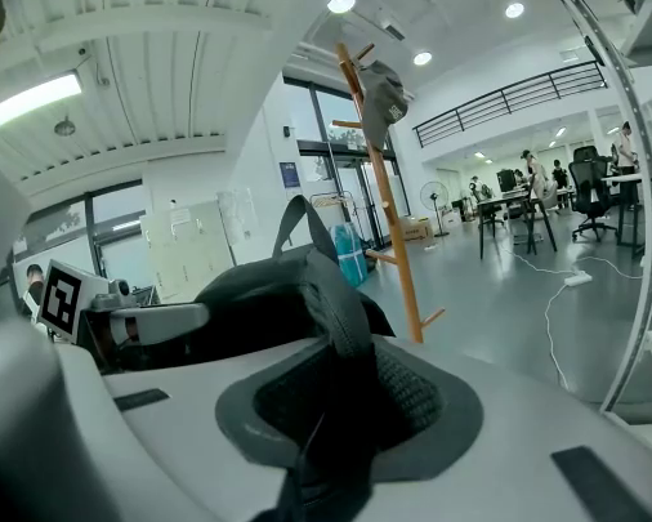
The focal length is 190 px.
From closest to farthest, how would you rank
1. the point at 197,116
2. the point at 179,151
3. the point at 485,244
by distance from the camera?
the point at 197,116 → the point at 179,151 → the point at 485,244

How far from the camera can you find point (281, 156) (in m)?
2.997

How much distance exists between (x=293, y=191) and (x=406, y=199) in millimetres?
3885

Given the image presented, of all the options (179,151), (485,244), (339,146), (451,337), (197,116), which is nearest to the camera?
(451,337)

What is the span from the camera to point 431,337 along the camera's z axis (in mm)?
1233

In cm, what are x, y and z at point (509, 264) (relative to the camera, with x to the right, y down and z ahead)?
(207.3, 9.3, 166.2)

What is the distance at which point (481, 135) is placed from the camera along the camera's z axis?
3.720 meters

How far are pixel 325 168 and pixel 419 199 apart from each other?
3101 millimetres

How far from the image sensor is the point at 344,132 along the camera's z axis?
13.668ft

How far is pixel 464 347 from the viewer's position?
0.995 m

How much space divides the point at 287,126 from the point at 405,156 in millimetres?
3754

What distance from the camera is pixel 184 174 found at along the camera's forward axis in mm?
2206

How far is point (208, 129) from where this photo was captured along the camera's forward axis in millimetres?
2152

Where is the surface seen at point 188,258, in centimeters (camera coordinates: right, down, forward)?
(-153.0, -0.3, 198.3)

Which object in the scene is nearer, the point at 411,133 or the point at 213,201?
the point at 213,201

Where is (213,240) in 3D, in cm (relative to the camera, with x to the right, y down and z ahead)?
(-131.5, -21.9, 213.5)

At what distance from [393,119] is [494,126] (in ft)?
19.923

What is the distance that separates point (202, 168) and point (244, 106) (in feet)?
3.626

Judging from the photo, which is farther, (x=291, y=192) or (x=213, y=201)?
(x=291, y=192)

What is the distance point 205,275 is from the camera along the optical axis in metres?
2.077

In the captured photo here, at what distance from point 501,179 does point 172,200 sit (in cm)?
556.2

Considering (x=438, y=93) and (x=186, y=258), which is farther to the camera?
(x=438, y=93)

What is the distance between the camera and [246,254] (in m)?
2.368
